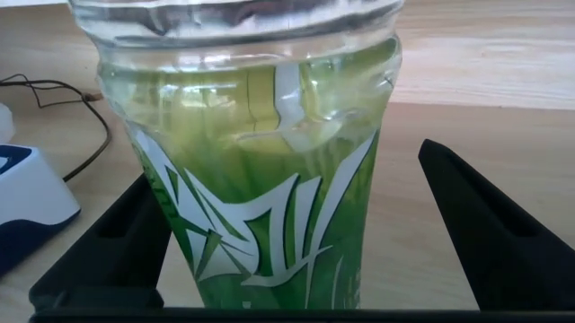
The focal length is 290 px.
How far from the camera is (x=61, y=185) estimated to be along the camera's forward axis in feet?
0.764

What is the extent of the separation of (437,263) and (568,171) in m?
0.184

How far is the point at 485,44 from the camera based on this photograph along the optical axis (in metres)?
0.347

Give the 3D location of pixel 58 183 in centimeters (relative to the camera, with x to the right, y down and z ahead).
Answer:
(-17.8, 1.7, 23.1)

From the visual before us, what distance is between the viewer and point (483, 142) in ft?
1.038

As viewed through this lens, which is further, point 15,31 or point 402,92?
point 15,31

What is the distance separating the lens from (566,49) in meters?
0.328

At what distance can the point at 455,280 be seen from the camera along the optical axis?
18.6 centimetres

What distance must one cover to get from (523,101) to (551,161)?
12.3 cm

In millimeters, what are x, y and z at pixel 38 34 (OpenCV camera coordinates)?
(-452, -234, 536)

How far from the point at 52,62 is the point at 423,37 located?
2.147 ft

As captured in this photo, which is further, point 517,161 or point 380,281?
point 517,161

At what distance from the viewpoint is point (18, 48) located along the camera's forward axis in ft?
1.870

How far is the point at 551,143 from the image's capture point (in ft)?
1.009

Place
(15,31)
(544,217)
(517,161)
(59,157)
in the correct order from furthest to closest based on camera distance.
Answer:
1. (15,31)
2. (59,157)
3. (517,161)
4. (544,217)

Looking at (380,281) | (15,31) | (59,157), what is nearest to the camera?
(380,281)

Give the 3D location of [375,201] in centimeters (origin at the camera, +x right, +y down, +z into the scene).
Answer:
(7.7, 3.4, 25.2)

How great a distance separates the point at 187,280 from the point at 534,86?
1.446 feet

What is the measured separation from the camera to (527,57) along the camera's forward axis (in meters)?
0.342

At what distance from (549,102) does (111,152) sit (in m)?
0.545

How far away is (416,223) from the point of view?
0.745 ft

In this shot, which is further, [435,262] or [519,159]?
[519,159]

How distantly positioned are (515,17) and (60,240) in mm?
499
